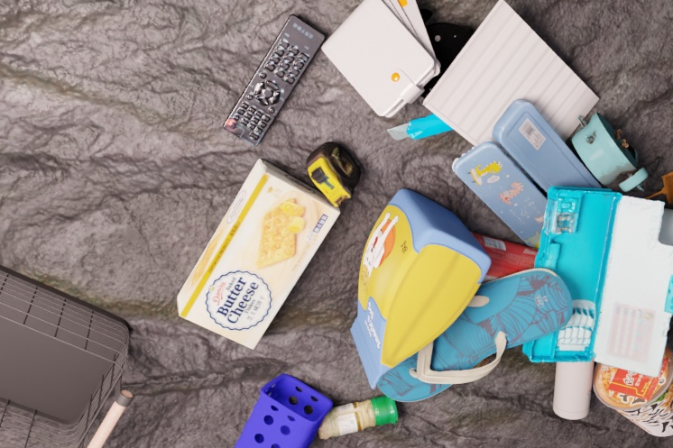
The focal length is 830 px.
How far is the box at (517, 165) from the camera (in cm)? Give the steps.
Opposite edges: (513, 101), (599, 188)
Physical size ~ 15.3 cm
Apparent size = sqrt((599 - 513)**2 + (188 - 101)**2) = 122 px
Depth = focal length * physical size / apparent size = 830 * 15.3 / 122 = 104.1 cm
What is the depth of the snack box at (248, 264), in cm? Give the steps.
Opposite edges: (301, 181), (212, 331)
Physical size ~ 21.1 cm
Apparent size = sqrt((301 - 212)**2 + (331 - 181)**2) = 174 px
Depth = focal length * physical size / apparent size = 830 * 21.1 / 174 = 100.6 cm
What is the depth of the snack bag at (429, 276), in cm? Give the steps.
Opposite edges: (462, 222), (370, 384)
Physical size ~ 22.7 cm
Apparent size = sqrt((462 - 370)**2 + (384 - 222)**2) = 186 px
Depth = focal length * physical size / apparent size = 830 * 22.7 / 186 = 101.3 cm
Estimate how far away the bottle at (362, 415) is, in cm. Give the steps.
Opposite edges: (318, 428), (397, 409)
Physical size ~ 11.1 cm
Apparent size = sqrt((397 - 318)**2 + (428 - 409)**2) = 81 px
Depth = focal length * physical size / apparent size = 830 * 11.1 / 81 = 113.7 cm
